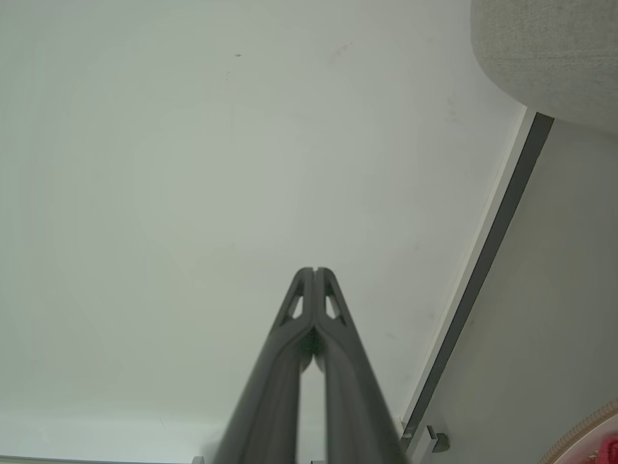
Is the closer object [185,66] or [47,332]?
[185,66]

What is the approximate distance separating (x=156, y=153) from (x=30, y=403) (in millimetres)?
896

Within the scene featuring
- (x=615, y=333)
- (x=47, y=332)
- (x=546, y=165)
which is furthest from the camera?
(x=47, y=332)

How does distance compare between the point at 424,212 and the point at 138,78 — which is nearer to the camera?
the point at 138,78

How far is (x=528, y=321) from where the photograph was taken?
0.609 metres

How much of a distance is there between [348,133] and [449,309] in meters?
0.514

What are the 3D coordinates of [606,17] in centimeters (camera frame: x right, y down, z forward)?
(16.9, -12.2, 17.2)

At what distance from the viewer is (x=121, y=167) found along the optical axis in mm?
605

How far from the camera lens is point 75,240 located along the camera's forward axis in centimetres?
66.6

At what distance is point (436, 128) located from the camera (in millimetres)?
596

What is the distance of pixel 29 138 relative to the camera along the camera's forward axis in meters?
0.572

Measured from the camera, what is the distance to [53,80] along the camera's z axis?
21.06 inches

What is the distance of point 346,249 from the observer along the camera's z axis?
0.704 m

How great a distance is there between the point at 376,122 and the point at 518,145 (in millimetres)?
283

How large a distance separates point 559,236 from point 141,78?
0.785m

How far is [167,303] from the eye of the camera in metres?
0.750

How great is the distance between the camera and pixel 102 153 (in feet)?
1.943

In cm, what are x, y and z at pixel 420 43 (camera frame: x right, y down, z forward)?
(18.3, -31.1, 53.4)

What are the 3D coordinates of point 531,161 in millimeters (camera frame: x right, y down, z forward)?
(445, -142, 622)

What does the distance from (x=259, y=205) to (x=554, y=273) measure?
581 millimetres

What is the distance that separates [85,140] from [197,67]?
0.244m

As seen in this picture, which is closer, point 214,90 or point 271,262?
point 214,90

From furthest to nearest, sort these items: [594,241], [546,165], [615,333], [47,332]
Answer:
1. [47,332]
2. [546,165]
3. [594,241]
4. [615,333]
